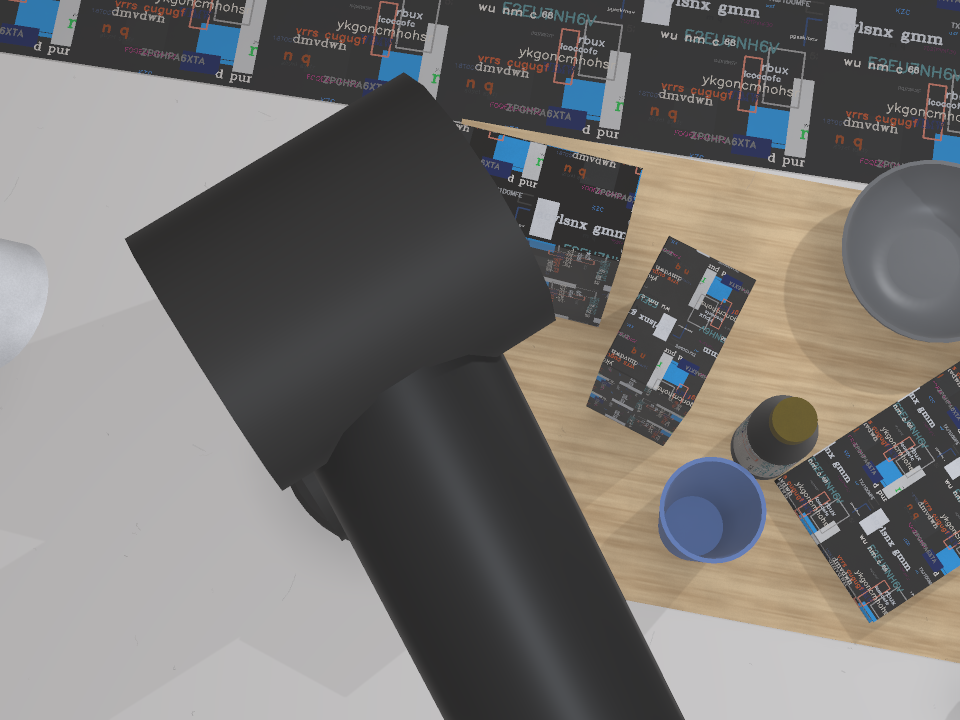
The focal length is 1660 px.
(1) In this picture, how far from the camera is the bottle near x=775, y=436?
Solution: 43.3 inches.
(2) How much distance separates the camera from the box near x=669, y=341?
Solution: 42.0 inches.
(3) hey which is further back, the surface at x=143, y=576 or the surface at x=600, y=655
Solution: The surface at x=143, y=576.
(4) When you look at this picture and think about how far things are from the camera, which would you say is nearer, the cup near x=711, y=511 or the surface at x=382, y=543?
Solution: The surface at x=382, y=543.
